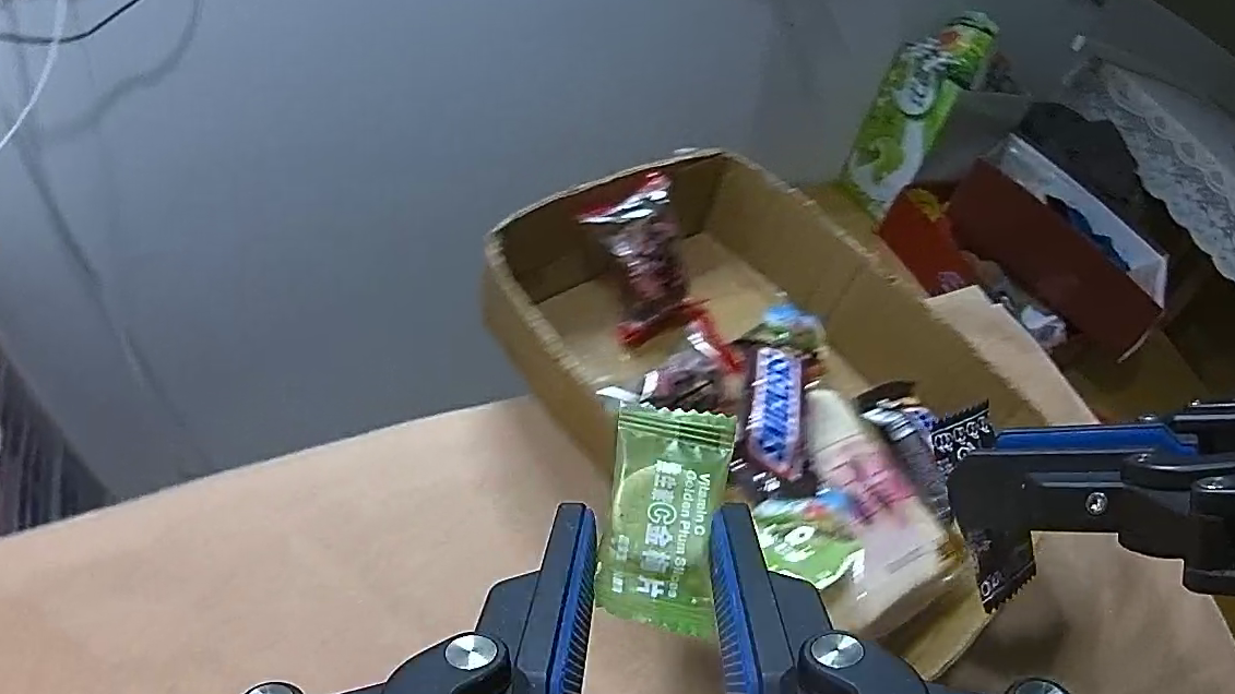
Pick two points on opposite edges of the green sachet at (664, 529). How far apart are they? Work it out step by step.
Physical size ≈ 4.4 cm
Edge pixels: (653, 626), (678, 411)
Size in the image = √((678 - 653)² + (626 - 411)²) = 216 px
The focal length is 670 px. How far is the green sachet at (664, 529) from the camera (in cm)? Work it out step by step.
Depth = focal length · physical size / size in the image = 670 · 4.4 / 216 = 13.6 cm
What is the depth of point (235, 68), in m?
0.45
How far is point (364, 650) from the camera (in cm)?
22.0
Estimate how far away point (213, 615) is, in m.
0.21
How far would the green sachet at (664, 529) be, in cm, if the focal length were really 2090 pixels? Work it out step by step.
Depth = focal length · physical size / size in the image = 2090 · 4.4 / 216 = 42.6 cm
